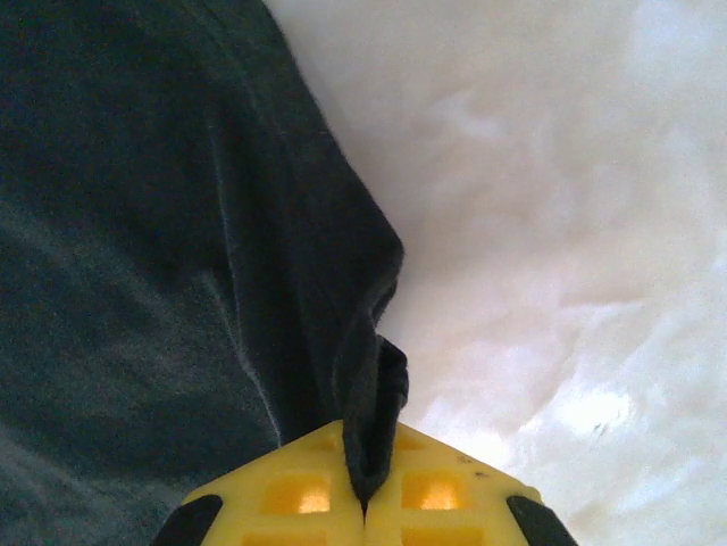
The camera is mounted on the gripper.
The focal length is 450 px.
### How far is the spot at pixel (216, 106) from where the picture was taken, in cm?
Around 12.3 cm

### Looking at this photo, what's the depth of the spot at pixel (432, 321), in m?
Around 0.130 m

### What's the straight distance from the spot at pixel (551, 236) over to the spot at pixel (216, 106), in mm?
Around 99 mm

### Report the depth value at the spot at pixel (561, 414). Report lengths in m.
Around 0.131 m

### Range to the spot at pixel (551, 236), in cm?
Around 12.1 cm

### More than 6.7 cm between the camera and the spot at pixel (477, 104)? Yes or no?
Yes

